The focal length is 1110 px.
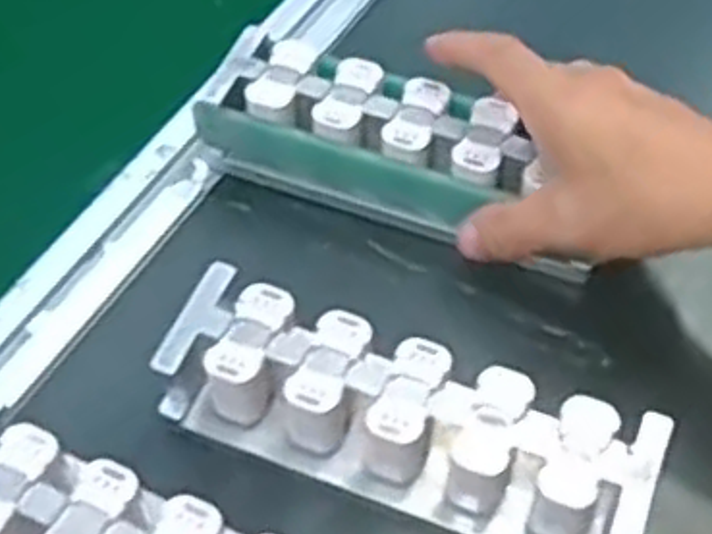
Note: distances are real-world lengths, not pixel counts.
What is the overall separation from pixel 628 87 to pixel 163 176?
224 mm

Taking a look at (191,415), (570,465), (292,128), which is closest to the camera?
(570,465)

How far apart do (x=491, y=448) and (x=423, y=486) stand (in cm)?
3.8

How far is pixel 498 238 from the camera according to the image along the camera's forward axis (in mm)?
468

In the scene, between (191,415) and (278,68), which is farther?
(278,68)

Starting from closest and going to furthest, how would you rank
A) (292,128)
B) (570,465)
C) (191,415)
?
(570,465) < (191,415) < (292,128)

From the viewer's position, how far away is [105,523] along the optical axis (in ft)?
1.28

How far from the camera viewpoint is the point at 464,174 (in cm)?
48.8

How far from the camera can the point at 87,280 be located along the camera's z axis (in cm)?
50.4

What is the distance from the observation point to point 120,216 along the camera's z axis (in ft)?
1.73

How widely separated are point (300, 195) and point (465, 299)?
96 millimetres

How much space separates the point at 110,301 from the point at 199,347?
3.21 inches

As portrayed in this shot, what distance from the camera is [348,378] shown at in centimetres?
42.2

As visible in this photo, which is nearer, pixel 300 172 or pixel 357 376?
pixel 357 376

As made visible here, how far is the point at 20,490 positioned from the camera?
0.40 meters

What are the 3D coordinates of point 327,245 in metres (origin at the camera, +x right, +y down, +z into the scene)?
(-0.013, -0.010, 0.517)

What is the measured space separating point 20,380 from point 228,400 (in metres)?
0.09

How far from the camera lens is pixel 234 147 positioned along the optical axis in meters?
0.52

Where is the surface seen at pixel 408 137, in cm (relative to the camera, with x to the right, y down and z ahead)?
(2.3, -5.7, 49.1)

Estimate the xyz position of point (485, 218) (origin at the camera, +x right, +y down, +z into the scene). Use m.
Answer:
(0.055, -0.021, 0.472)

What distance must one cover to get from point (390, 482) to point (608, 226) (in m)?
0.13

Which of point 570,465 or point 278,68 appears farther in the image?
point 278,68

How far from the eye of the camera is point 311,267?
510mm
